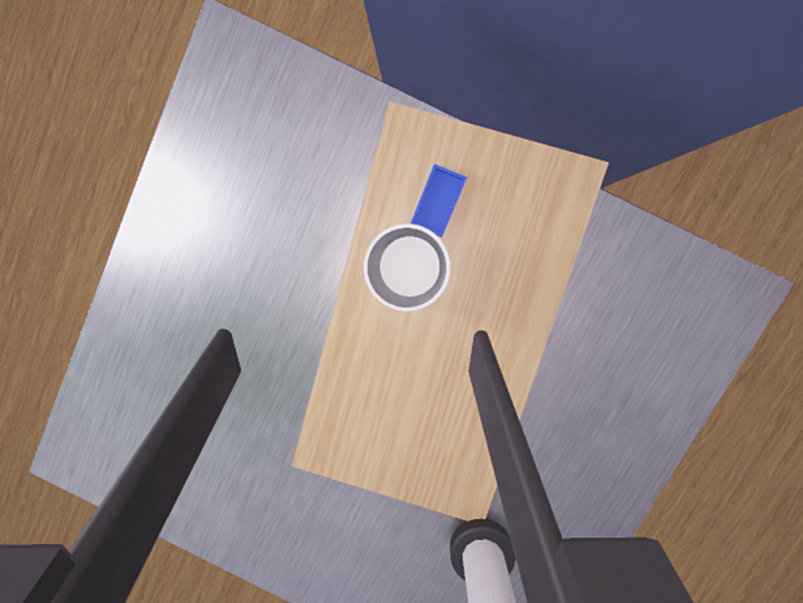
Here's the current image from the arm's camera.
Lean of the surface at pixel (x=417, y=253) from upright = 90°
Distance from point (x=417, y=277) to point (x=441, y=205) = 0.097 metres
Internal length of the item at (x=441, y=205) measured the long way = 0.072 metres
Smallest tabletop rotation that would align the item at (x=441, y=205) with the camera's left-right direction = 68°
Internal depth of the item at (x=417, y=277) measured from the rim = 0.085 metres
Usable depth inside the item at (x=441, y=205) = 0.008 metres
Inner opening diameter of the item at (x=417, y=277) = 0.087 metres
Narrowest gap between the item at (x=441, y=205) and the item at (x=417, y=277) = 0.008 metres
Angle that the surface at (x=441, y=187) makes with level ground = 0°
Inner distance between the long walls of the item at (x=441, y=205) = 0.037 metres
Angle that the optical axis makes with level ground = 83°
